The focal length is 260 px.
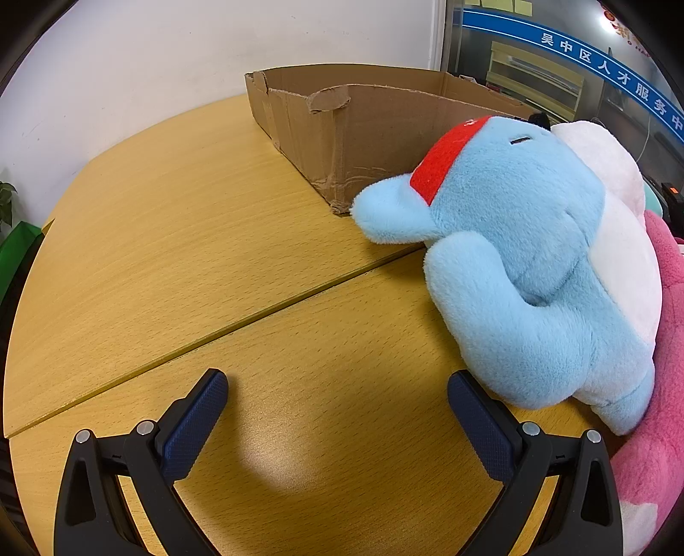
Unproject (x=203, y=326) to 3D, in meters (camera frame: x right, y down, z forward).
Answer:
(-0.071, 0.017, 0.126)

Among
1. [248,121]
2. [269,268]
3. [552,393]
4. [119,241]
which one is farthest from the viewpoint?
[248,121]

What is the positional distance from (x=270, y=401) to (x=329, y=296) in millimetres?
62

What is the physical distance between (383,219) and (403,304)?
4.9 centimetres

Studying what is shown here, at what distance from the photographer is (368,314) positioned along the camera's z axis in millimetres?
132

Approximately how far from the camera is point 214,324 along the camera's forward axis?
12.7 centimetres

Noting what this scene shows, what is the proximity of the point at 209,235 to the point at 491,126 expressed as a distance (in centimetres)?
18.3

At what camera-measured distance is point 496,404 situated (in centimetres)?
7.4

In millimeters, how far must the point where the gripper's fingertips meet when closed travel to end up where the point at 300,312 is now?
32

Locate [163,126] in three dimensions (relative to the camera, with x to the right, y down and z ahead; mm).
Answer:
(-435, -420, 448)

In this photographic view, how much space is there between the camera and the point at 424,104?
0.118 metres

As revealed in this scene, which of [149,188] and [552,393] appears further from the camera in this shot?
[149,188]

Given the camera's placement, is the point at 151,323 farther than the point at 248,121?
No

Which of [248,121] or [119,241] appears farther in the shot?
[248,121]

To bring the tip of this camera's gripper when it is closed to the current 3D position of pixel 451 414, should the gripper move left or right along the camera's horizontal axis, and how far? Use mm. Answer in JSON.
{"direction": "right", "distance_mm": 51}

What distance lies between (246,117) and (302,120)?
336 millimetres

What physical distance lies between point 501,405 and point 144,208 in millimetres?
310

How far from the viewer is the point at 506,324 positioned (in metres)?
0.072

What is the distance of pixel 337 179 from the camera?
0.151 metres

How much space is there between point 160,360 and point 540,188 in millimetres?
186

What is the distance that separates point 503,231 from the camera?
0.264ft

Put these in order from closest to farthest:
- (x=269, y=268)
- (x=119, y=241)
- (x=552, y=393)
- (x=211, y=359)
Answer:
(x=552, y=393) < (x=211, y=359) < (x=269, y=268) < (x=119, y=241)

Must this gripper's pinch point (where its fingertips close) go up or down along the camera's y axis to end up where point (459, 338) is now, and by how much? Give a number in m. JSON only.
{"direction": "up", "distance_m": 0.019}

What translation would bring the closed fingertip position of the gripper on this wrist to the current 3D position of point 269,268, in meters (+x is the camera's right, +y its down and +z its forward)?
(-0.039, -0.050, 0.019)

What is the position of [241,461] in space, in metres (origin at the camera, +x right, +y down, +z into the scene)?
(-0.040, 0.070, 0.089)

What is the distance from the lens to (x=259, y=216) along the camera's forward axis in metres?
0.181

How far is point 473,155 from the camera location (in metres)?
0.084
